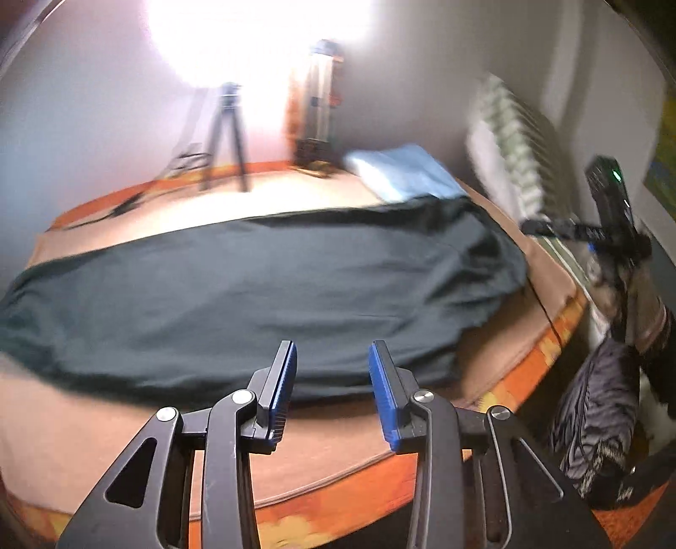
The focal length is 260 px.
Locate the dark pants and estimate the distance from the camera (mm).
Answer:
(262,295), 258 mm

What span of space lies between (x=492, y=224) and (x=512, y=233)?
0.491ft

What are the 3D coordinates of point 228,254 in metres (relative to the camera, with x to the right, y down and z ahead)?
(-0.127, -0.029, 0.292)

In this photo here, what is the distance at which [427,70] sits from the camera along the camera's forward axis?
444 mm

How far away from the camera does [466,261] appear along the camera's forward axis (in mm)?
327

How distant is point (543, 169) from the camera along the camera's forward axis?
0.52 metres

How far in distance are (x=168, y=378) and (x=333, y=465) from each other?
0.15m

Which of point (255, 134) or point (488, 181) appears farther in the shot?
point (488, 181)

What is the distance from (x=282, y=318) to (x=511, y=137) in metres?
0.77

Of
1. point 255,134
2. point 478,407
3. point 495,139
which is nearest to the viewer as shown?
point 478,407

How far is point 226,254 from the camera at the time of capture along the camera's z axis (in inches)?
11.47

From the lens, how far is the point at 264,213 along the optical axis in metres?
0.37

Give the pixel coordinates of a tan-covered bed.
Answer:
[106, 444]

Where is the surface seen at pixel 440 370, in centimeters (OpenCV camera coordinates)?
(9.5, 8.3, 21.0)

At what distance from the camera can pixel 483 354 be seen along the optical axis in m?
0.25

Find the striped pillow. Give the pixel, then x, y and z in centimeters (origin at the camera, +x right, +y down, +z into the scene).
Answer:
[513, 139], at (51.0, -39.8, 52.4)

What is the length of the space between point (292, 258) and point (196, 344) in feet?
0.49

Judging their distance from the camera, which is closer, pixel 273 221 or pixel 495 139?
pixel 273 221

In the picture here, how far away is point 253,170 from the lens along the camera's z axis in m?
0.47

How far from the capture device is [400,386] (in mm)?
82
